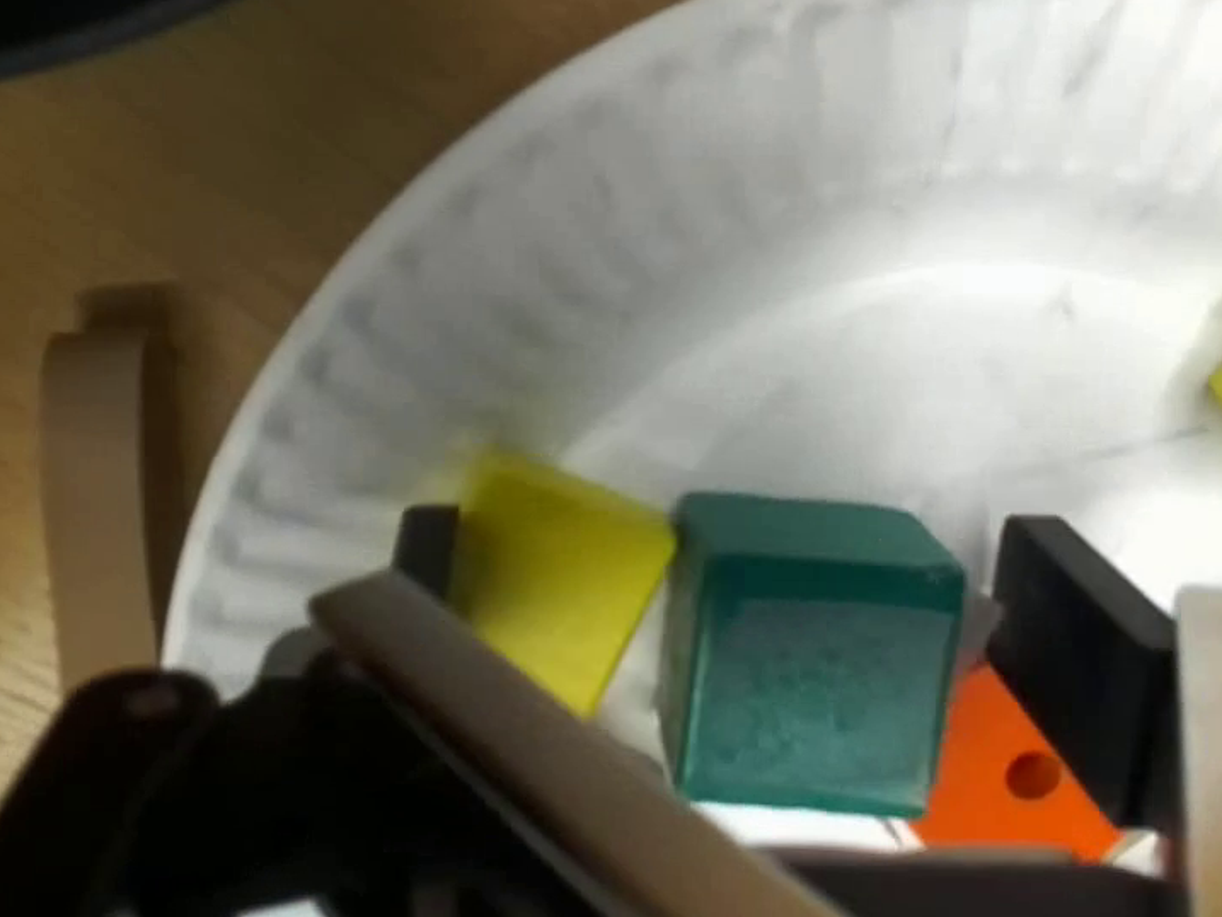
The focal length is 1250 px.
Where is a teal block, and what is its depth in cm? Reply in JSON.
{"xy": [813, 604], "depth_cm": 15.1}
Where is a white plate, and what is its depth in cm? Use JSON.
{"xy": [859, 249], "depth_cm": 16.4}
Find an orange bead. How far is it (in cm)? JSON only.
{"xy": [1011, 800], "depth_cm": 16.9}
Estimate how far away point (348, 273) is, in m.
0.153
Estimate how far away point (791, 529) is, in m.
0.160
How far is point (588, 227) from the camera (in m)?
0.158
